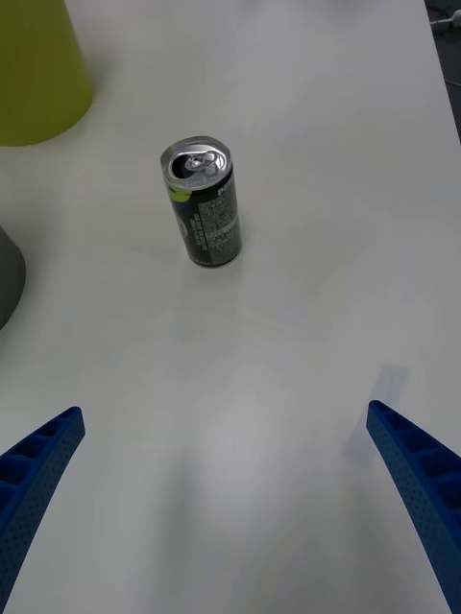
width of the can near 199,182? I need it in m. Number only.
0.047
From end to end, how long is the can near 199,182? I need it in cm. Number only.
11.0
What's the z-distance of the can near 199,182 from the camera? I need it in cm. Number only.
26.2
